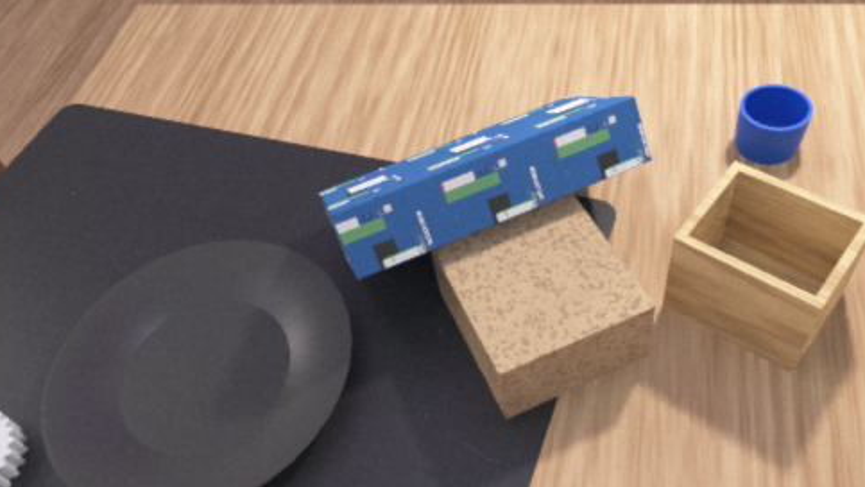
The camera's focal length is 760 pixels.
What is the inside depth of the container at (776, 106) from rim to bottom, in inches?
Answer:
1.0
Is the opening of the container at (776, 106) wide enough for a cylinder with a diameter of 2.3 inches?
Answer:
No
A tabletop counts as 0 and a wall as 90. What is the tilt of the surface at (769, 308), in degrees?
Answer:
90
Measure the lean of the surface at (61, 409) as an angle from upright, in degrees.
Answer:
77
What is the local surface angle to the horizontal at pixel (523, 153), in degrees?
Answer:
52
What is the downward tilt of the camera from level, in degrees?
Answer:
50
